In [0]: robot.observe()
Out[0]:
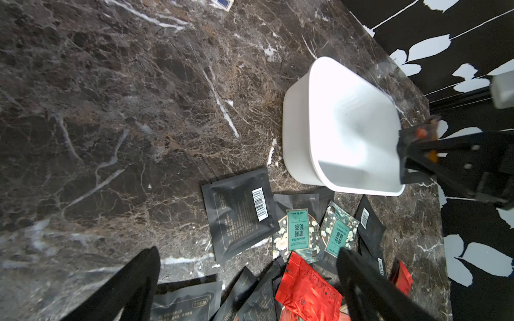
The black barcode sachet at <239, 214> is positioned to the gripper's left.
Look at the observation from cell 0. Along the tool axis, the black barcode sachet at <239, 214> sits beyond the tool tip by 92 millimetres.
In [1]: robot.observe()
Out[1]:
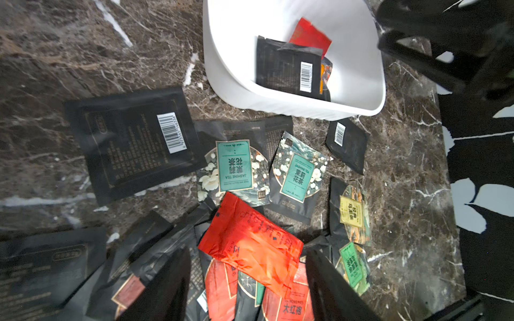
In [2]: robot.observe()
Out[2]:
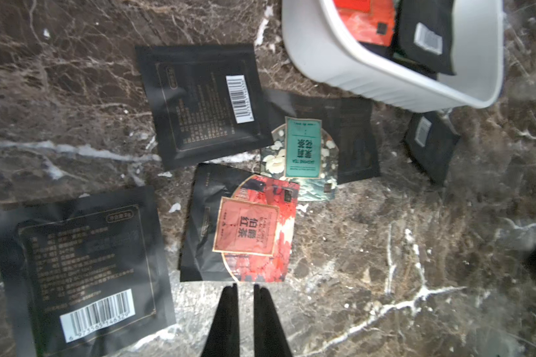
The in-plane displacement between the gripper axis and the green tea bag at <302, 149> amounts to 44 millimetres to the right and 19 millimetres up.
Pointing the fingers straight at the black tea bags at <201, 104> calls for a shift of 37 millimetres to the left and 57 millimetres up.
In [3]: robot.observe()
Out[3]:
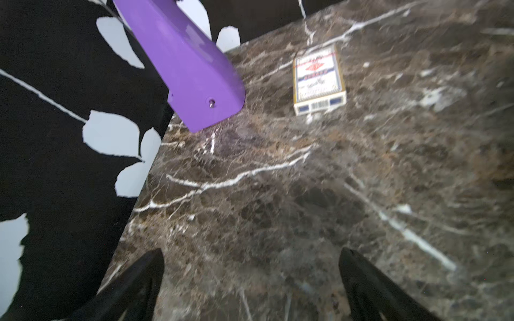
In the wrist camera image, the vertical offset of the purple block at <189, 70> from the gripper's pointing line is 76 millimetres up.
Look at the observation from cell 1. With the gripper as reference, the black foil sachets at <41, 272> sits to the left.
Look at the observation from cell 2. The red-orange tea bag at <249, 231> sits 76 millimetres from the gripper's fingertips.
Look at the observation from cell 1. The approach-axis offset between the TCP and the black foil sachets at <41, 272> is 10 millimetres.
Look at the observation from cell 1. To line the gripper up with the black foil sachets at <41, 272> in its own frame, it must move 28 millimetres down.
